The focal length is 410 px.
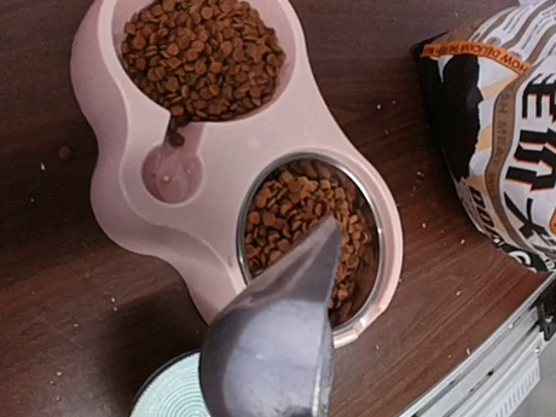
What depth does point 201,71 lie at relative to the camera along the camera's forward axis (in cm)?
23.5

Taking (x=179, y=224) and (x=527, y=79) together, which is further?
(x=527, y=79)

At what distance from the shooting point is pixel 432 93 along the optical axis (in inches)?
14.16

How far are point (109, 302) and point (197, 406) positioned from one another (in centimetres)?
8.7

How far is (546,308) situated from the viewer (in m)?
0.46

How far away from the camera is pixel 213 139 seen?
22.6 cm

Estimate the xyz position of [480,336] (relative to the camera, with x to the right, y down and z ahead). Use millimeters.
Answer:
(225, 141, 397)

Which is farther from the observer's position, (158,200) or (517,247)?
(517,247)

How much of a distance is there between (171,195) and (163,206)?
1.1 centimetres

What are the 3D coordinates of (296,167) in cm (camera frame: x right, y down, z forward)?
(1.3, -2.8, 27.5)

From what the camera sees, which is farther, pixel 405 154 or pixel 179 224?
pixel 405 154

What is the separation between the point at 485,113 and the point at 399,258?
0.12m

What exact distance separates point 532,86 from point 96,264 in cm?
30.1

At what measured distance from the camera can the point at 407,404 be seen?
1.103 ft

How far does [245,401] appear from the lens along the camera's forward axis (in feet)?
0.29

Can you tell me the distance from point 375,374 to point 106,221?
0.811 ft

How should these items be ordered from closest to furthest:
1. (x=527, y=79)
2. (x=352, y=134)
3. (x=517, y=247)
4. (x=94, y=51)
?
(x=94, y=51), (x=527, y=79), (x=517, y=247), (x=352, y=134)

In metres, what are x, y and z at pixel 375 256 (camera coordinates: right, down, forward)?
(0.071, 0.035, 0.288)

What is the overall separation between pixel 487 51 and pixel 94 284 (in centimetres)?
32.6

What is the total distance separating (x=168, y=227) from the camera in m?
0.21

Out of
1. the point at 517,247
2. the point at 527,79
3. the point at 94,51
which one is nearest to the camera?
the point at 94,51

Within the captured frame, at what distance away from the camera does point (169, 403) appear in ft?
0.74

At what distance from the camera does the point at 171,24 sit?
0.24 metres
